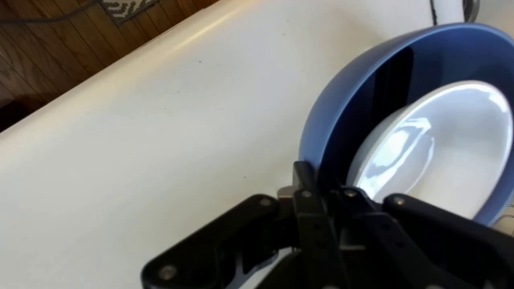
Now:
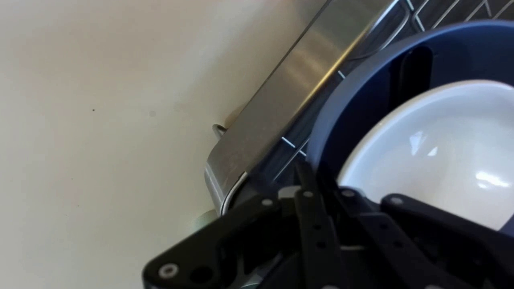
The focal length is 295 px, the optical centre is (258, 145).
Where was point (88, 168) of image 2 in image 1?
hidden
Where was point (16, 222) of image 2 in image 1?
[151, 251]
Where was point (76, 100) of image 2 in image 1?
[241, 168]
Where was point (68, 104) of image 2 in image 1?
[235, 169]
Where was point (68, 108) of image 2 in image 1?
[233, 172]
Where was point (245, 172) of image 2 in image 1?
hidden
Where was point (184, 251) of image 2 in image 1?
on the gripper
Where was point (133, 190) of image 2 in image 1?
hidden
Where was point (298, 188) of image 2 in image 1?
on the gripper
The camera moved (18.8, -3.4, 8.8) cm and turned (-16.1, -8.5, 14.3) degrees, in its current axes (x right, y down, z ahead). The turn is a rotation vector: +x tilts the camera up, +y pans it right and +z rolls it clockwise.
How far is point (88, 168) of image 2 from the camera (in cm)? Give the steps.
Match in image 1: hidden, so can't triangulate
Estimated depth ≈ 29.2 cm
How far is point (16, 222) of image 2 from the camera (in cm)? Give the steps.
Match in image 1: (151, 251)
Lens distortion: small
Corrected for the turn = (151, 251) rotated by (16.1, 8.5, -14.3) degrees = (220, 178)
Shift in x = 220 - 16 = 204 px
Pixels from centre = 220 - 258 = -38 px
Depth = (focal length × move right - pixels from centre × move ahead) / shift = (295 × 18.8 - (-38) × 8.8) / 204 = (5546 - (-334.4)) / 204 = 5880.4 / 204 = 28.8 cm
